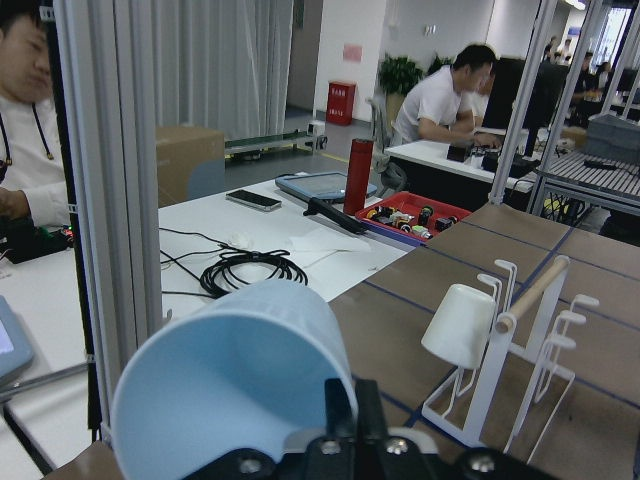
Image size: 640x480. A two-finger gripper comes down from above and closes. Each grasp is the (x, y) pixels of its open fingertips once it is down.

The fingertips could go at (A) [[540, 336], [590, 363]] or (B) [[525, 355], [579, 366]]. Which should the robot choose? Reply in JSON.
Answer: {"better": "B", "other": "misses"}

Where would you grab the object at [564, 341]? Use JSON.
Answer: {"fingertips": [[529, 344], [581, 372]]}

